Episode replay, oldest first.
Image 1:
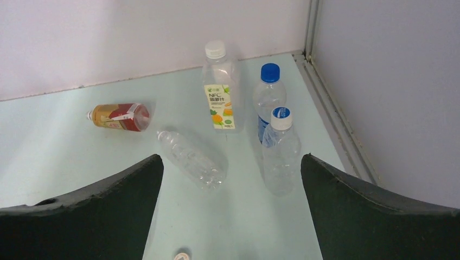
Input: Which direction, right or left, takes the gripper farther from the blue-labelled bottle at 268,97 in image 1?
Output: Left.
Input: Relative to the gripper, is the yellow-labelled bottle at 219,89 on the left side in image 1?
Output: Yes.
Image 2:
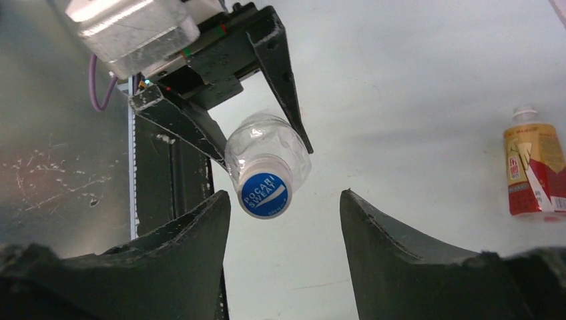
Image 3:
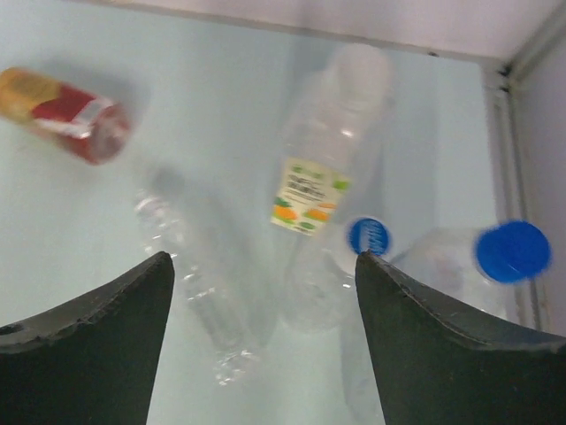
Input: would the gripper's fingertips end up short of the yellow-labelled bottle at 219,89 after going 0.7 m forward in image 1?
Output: No.
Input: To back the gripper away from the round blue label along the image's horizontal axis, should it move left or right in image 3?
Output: Left.
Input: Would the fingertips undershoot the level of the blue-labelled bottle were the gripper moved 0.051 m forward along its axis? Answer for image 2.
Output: No.
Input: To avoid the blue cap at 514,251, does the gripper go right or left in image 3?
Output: Left.
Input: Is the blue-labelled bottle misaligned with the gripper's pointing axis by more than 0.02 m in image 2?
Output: No.
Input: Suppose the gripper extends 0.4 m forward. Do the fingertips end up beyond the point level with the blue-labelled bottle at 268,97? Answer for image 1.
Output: Yes.
